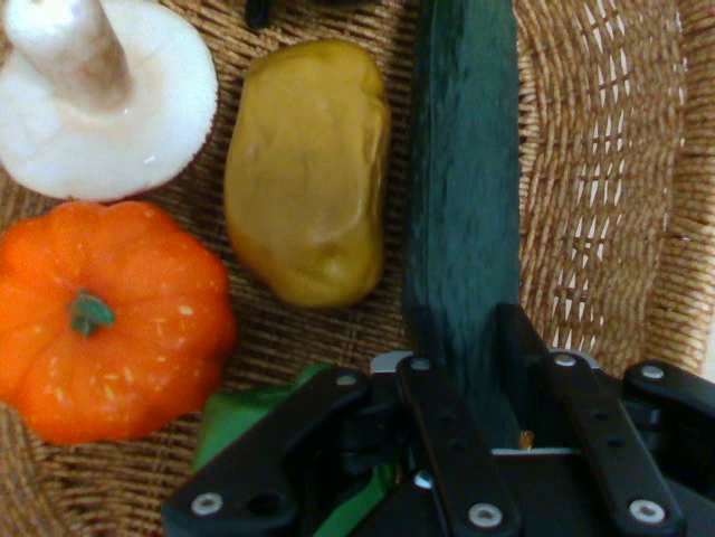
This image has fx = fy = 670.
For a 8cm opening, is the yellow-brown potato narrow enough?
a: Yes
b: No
a: Yes
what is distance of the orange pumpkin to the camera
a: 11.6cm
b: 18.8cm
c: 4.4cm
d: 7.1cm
b: 18.8cm
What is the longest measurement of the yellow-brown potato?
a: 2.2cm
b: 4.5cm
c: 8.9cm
c: 8.9cm
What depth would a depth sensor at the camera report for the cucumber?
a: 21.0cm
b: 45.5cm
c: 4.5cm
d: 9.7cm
a: 21.0cm
